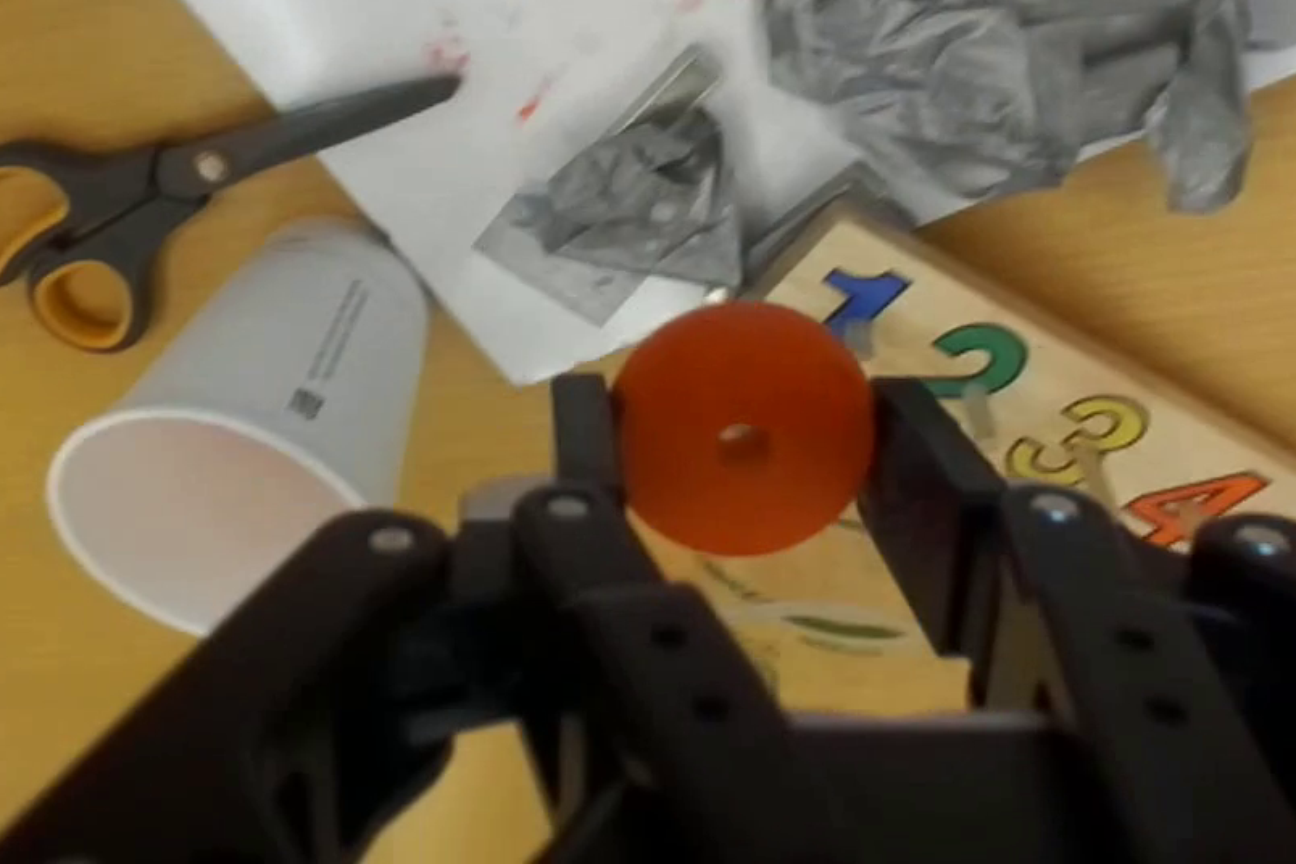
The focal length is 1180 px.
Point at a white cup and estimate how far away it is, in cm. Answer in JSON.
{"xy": [313, 365], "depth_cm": 30.2}
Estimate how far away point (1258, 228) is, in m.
0.313
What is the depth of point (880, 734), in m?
0.095
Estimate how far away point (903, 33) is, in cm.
28.5
